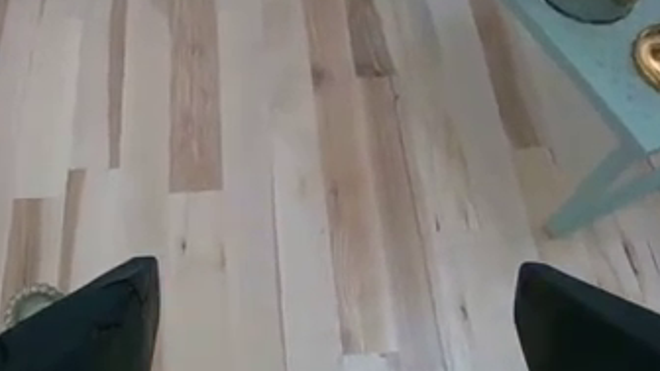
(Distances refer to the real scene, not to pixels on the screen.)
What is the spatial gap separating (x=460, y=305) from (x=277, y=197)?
0.575 feet

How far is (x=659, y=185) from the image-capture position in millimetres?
595

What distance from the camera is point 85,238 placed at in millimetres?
510

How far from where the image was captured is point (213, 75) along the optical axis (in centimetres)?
60.1

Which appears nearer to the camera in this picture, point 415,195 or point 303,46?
point 415,195

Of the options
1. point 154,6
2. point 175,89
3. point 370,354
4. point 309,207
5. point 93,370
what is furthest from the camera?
point 154,6

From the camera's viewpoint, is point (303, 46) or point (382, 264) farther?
point (303, 46)

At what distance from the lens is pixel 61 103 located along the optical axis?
1.861ft

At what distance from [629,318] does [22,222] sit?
1.698ft

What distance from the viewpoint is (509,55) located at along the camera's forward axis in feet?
2.145

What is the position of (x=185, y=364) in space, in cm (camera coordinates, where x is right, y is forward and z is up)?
(-11.0, 47.5, -13.5)

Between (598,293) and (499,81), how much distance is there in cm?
57.0

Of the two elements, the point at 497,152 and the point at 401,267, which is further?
the point at 497,152

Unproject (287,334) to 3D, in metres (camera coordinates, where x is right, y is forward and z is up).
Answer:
(-0.034, 0.495, -0.116)

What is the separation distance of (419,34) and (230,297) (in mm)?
333

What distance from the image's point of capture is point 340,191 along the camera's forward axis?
0.559 meters

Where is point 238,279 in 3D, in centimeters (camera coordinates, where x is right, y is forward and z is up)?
(-7.5, 51.1, -7.6)

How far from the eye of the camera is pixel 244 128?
578 mm

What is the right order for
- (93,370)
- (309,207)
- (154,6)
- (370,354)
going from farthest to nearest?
(154,6) > (309,207) > (370,354) > (93,370)

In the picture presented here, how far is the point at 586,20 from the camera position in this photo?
1.548 ft

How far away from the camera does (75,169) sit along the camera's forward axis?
53.8 centimetres

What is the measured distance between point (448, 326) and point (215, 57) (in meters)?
0.328

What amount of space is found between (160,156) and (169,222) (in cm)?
6.6
